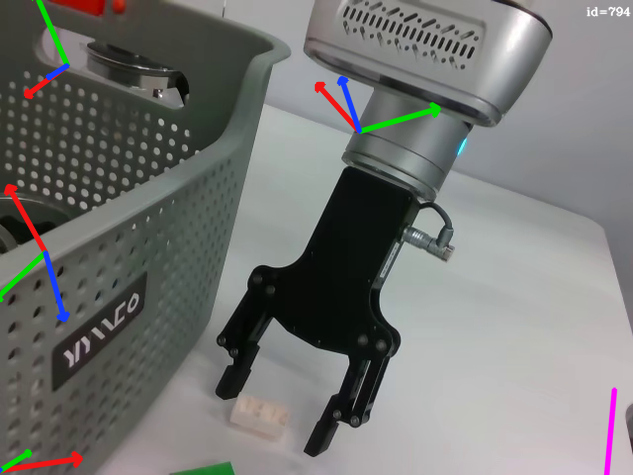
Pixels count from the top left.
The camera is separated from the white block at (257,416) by fourteen inches.
